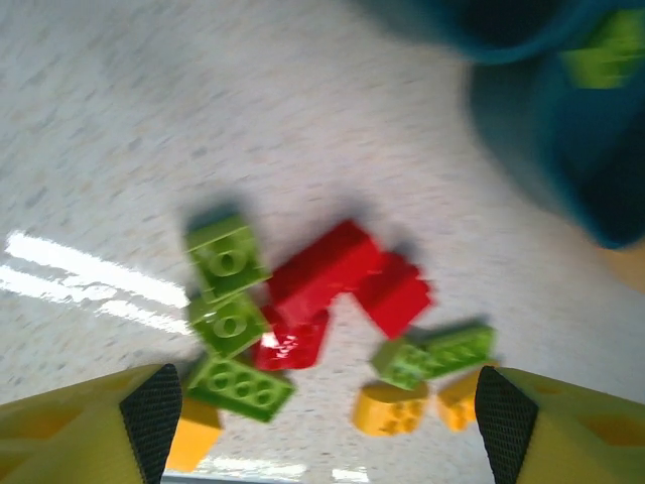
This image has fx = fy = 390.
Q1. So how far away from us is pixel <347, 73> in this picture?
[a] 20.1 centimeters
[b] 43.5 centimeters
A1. a

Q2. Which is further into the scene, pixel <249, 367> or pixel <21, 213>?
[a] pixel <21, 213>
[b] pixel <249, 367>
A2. b

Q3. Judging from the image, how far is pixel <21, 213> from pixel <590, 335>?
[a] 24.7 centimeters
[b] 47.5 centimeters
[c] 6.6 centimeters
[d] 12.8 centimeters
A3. b

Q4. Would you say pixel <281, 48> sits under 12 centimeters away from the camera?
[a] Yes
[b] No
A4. b

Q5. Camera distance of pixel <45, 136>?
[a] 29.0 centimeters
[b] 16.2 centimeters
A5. b

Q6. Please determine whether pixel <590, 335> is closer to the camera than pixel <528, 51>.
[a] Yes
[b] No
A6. b

